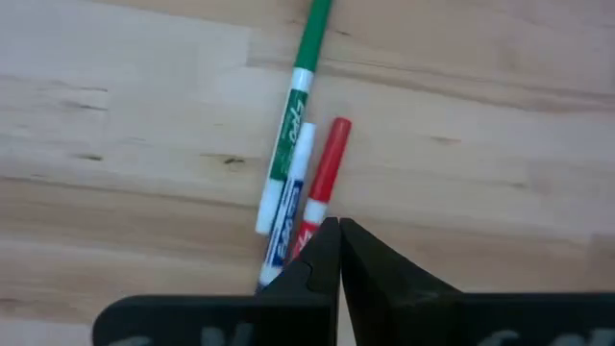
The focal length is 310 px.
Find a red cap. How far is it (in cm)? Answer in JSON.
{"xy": [330, 162], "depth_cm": 16.9}
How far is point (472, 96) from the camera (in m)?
0.18
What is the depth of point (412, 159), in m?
0.18
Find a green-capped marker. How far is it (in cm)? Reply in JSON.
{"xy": [306, 61], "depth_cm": 16.5}
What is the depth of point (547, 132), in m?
0.18
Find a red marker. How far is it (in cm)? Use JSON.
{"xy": [317, 205], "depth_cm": 17.0}
